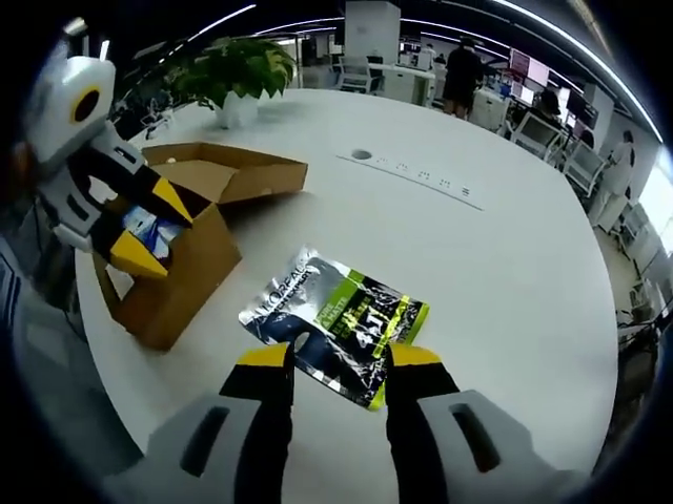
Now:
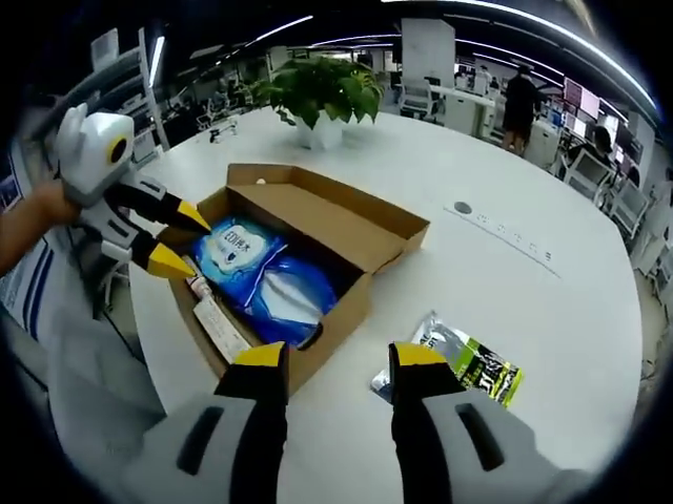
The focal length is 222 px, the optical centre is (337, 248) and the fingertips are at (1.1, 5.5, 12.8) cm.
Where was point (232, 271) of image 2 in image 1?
[139, 234]
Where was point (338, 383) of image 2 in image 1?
[211, 322]
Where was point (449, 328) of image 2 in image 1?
[326, 260]
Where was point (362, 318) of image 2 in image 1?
[236, 261]
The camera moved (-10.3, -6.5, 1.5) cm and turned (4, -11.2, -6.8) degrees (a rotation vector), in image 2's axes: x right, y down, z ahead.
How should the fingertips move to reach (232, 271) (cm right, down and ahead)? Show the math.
Same point in image 1: (139, 234)
Lens distortion: too large to triangulate
Estimated depth: about 27.3 cm
Right of the camera: about -14.0 cm
Down from the camera: about 3.1 cm
From the fingertips = (right, down, depth) - fingertips = (-14.0, 3.1, 27.3) - (1.1, 5.5, 12.8) = (-15.1, -2.4, 14.5) cm
Is that point where the fingertips would close? no
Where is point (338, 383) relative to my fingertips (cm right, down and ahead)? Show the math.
Same point in image 1: (211, 322)
Lens distortion: too large to triangulate
Estimated depth: about 20.4 cm
Right of the camera: about 0.1 cm
Down from the camera: about 14.4 cm
From the fingertips = (right, down, depth) - fingertips = (0.1, 14.4, 20.4) - (1.1, 5.5, 12.8) = (-1.0, 8.9, 7.6) cm
Is that point where the fingertips would close? no
